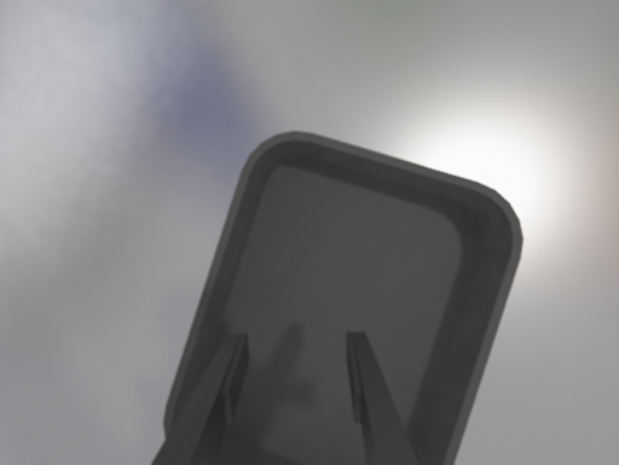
How far would the fingers have to move in a straight line to touch the tray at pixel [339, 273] (m)?
0.103

Find the offset of the spot at pixel [224, 145] from the fingertip point, expressed in the gripper frame. Measure in m. Count right and up and forward as positive.
(-0.063, +0.079, +0.142)

pointing at the spot at pixel [427, 190]: required horizontal and vertical move
Measure in m. Count right and up as positive.
(+0.087, +0.050)

how much sideways and how much vertical for the gripper to target the spot at pixel [284, 52]
Measure in m. Use signs: + is right and up.
(-0.016, +0.147)

How far forward of the tool tip is the spot at pixel [284, 52], along the tool axis (m)?
0.161

After a 0.24 metres push forward along its pointing axis, is the end effector still shy of the spot at pixel [427, 190]?
no

